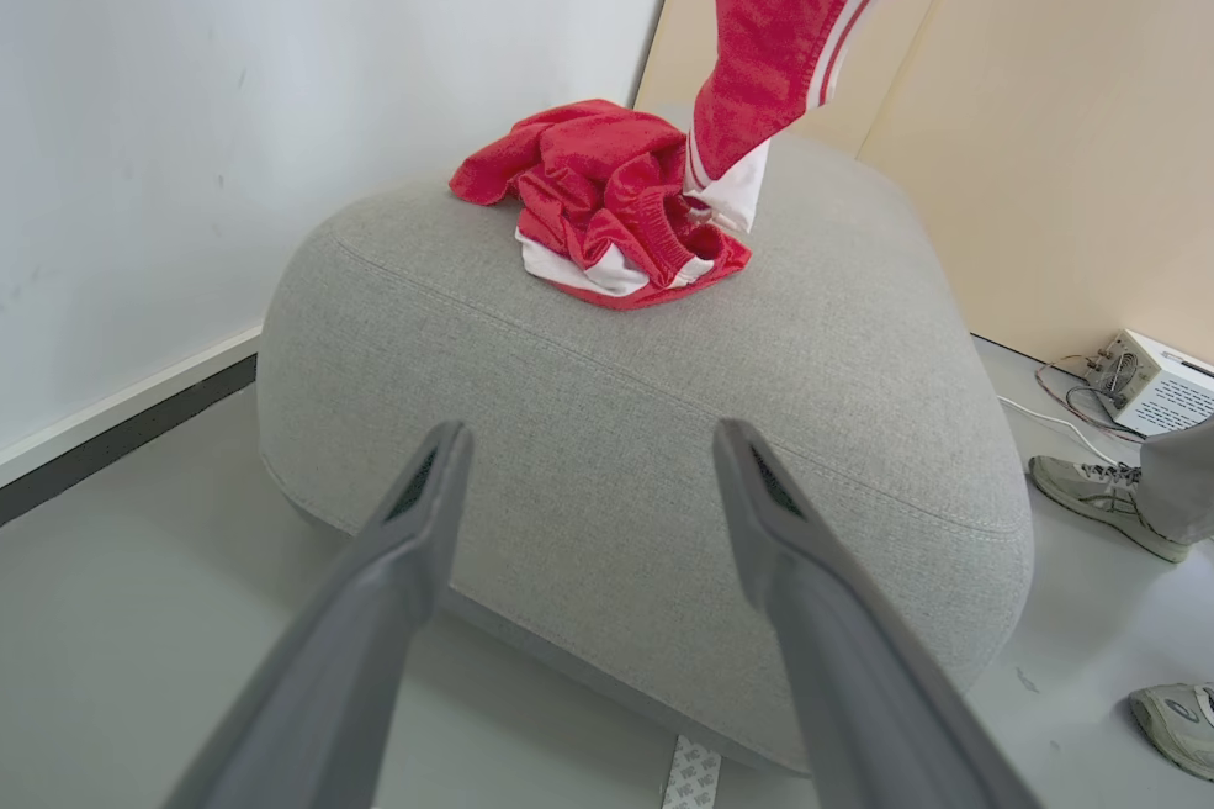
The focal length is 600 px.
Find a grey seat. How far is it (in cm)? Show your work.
Pixel: (419, 336)
Endpoints: (340, 212), (1026, 592)
Size in the image = √((1026 - 340)² + (592 - 212)²) = 784 px
Physical size ≈ 51.7 cm
Distance from the camera = focal length × physical size / size in the image = 600 × 51.7 / 784 = 39.6 cm
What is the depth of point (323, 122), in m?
0.674
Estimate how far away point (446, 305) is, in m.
0.389
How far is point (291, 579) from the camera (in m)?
0.556
